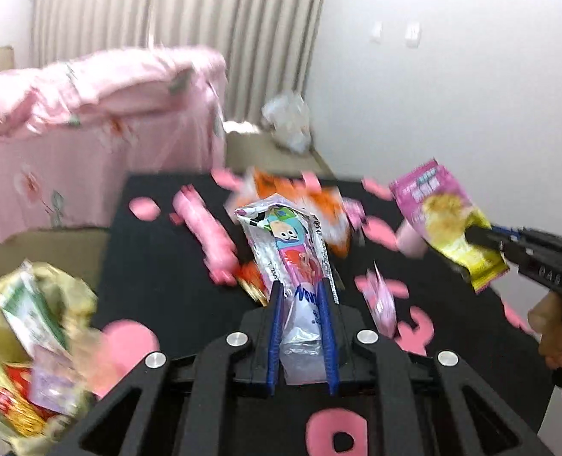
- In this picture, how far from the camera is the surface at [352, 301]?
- 10.7in
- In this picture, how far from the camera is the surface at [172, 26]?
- 60.7in
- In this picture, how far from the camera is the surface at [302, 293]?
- 4.1in
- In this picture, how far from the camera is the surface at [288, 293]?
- 4.2in
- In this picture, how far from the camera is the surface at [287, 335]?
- 3.9in
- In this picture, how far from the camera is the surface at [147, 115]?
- 17.5in
